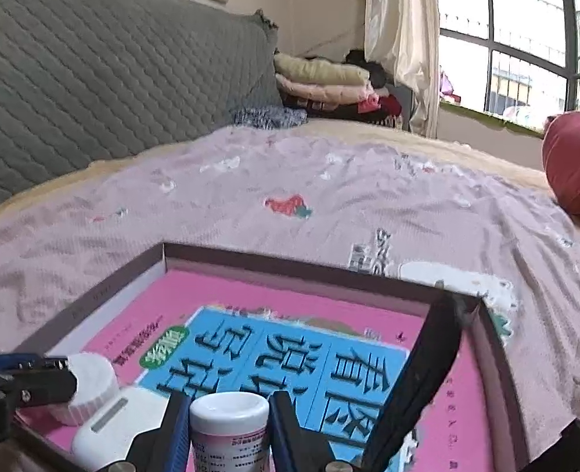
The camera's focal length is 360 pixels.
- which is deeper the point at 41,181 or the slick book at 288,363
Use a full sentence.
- In this photo, of the point at 41,181 and the slick book at 288,363, the more distant one is the point at 41,181.
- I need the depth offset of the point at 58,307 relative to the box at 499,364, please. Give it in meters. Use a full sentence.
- The extra depth of the point at 58,307 over the box at 499,364 is 0.061 m.
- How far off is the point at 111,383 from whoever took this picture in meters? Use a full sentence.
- The distance from the camera to the point at 111,383 comes out to 0.171 m.
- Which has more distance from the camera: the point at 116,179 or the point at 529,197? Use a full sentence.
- Between the point at 529,197 and the point at 116,179, the greater distance from the camera belongs to the point at 529,197.
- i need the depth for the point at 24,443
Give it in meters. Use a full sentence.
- Measured from the camera, the point at 24,443 is 0.127 m away.
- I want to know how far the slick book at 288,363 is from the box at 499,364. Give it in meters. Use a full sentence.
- As the crow flies, the slick book at 288,363 to the box at 499,364 is 0.148 m.
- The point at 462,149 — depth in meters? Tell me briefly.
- The point at 462,149 is at a depth of 1.447 m.
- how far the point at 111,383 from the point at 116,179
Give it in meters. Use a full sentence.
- The Euclidean distance from the point at 111,383 to the point at 116,179 measures 0.485 m.
